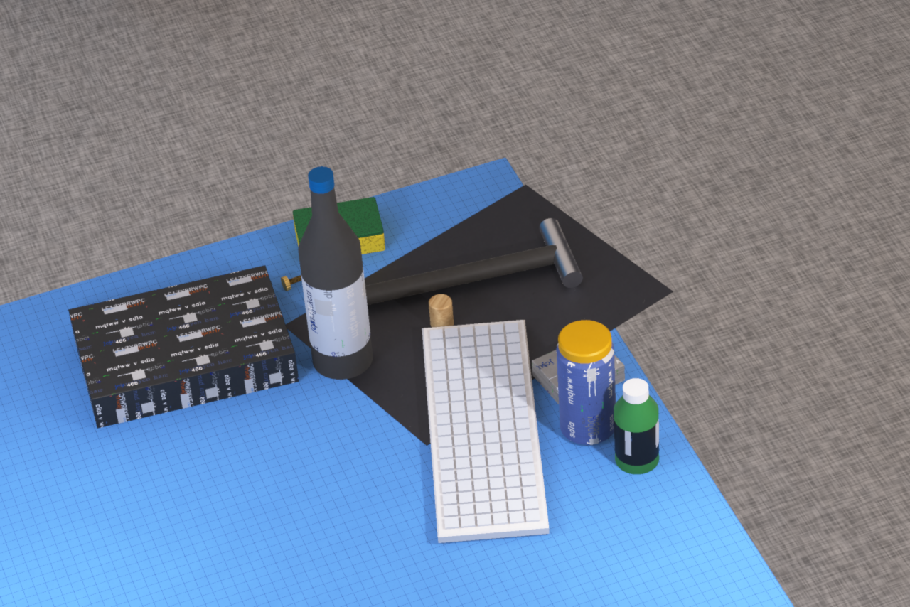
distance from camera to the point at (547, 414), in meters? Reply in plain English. Its depth is about 3.39 meters.
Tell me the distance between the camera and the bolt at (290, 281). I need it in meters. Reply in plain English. 3.58 meters from the camera.
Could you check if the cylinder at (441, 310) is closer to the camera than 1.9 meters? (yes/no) no
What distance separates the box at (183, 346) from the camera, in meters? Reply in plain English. The box at (183, 346) sits about 3.44 meters away.
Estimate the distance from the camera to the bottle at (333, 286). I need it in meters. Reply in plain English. It's about 3.35 meters away.
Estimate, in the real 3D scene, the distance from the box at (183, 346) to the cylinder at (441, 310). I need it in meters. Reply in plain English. About 0.33 meters apart.
